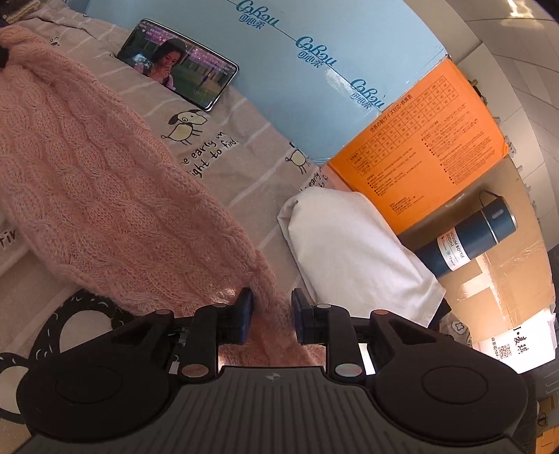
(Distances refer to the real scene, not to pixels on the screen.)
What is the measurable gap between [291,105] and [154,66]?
195mm

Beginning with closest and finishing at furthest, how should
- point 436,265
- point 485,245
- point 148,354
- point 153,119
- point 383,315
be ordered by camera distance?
point 148,354 < point 383,315 < point 153,119 < point 485,245 < point 436,265

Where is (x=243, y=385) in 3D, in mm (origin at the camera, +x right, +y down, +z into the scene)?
(-6, 35, 53)

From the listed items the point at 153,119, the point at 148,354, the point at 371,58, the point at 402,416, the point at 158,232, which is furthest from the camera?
the point at 371,58

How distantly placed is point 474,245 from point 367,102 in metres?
0.281

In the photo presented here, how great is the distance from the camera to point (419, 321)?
0.293 meters

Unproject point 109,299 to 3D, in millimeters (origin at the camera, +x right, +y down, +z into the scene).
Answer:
(-95, 39, 130)

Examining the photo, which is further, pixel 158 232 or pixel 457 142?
pixel 457 142

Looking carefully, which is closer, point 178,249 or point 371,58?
point 178,249

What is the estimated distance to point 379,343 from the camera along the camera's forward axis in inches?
2.84

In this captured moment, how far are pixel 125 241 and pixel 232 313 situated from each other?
0.280 ft

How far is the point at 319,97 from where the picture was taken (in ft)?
1.020

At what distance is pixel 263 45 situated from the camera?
0.266m

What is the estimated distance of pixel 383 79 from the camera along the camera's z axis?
27.7cm

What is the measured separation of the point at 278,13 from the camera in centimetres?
23.1

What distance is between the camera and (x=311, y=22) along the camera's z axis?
23.6cm

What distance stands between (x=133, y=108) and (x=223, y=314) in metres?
0.239

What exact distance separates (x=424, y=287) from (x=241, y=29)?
17.12 inches

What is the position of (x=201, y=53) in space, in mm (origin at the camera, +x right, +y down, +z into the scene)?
(-89, -230, 270)

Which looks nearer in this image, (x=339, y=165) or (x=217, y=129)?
(x=217, y=129)

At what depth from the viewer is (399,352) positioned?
0.060 metres

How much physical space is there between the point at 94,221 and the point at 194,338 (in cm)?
11.3

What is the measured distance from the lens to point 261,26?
0.246 metres
